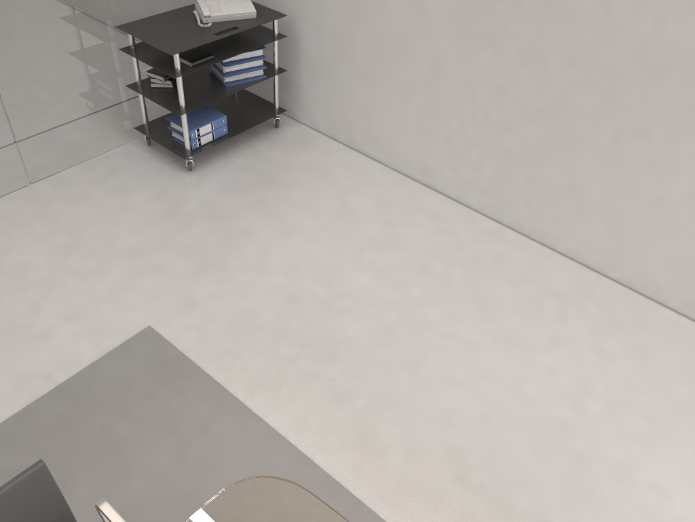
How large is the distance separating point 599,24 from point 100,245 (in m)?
2.97

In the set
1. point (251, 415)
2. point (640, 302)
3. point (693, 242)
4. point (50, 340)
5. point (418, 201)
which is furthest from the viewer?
point (418, 201)

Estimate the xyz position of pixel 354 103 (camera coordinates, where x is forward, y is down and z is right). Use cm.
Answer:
(430, -112, 5)

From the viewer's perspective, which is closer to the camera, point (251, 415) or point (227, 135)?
point (251, 415)

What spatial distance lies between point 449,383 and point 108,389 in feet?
5.37

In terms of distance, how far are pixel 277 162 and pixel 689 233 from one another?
2643 millimetres

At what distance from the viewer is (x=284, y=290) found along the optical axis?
3.38 m

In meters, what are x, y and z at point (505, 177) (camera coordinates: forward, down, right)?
(3.78, -0.52, 1.00)

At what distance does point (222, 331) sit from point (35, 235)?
1.38 m

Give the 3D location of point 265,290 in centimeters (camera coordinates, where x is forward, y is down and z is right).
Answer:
(337, 17, -46)

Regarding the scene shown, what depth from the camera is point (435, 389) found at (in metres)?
2.95

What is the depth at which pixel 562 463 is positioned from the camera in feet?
8.87

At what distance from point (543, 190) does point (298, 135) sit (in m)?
1.92

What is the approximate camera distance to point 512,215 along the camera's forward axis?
12.8 ft

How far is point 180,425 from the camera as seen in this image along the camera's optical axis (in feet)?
8.87

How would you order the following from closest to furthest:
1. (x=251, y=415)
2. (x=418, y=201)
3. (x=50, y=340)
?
1. (x=251, y=415)
2. (x=50, y=340)
3. (x=418, y=201)

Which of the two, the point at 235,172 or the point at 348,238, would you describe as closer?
the point at 348,238

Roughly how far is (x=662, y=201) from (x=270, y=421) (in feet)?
7.66

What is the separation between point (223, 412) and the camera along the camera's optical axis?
109 inches

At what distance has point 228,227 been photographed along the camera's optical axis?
3757 mm

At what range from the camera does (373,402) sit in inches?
113

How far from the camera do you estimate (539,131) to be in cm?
348

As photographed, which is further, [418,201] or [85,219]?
[418,201]
